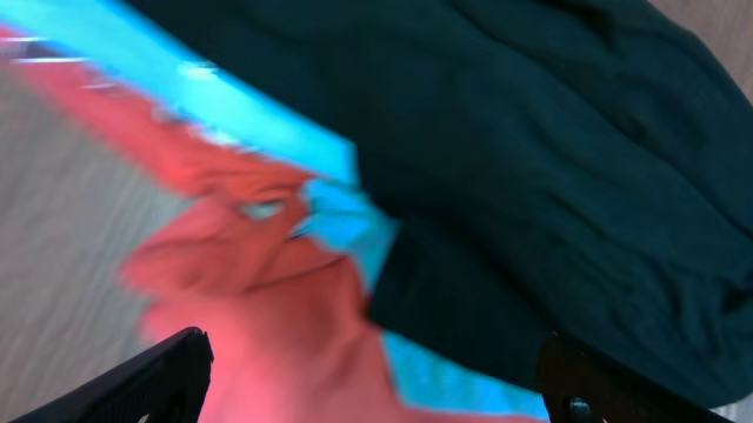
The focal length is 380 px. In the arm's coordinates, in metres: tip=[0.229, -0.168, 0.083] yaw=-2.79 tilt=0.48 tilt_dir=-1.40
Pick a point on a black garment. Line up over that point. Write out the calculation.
Black garment: at (545, 116)
Where the gripper would land: (356, 291)
Gap right in the image ~ 0.091 m
Gap up in the image ~ 0.085 m
Image right, in the arm's axes = (cos(yaw), sin(yaw)) = (cos(-2.79), sin(-2.79)) = (-0.939, -0.344)
Image up, in the arm's axes = (-sin(yaw), cos(yaw)) = (0.344, -0.939)
Move = gap right * image right + gap up * image up = 0.091 * (-0.939, -0.344) + 0.085 * (0.344, -0.939) = (-0.056, -0.111) m
Goal = tip + move = (0.229, -0.168) + (-0.056, -0.111) = (0.173, -0.279) m
Length of the move = sqrt((-0.056)**2 + (-0.111)**2) = 0.124 m
Lined up before the move (within 0.02 m)? 0.124 >= 0.02, so no
